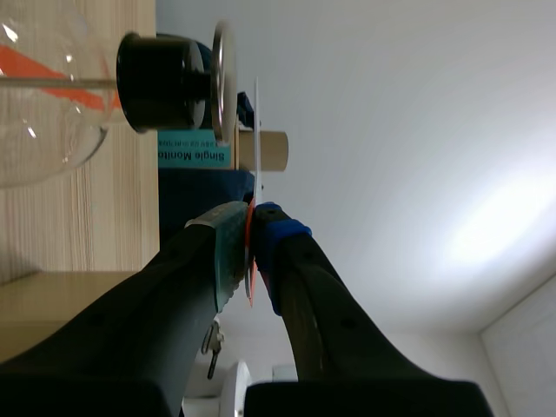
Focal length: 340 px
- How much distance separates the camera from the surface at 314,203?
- approx. 136.5 centimetres
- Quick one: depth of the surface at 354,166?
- approx. 121.9 centimetres
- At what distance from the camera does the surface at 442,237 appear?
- approx. 150.5 centimetres
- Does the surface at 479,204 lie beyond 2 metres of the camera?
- no
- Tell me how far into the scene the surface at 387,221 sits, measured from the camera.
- approx. 143.4 centimetres
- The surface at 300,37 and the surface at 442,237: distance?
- approx. 107.2 centimetres
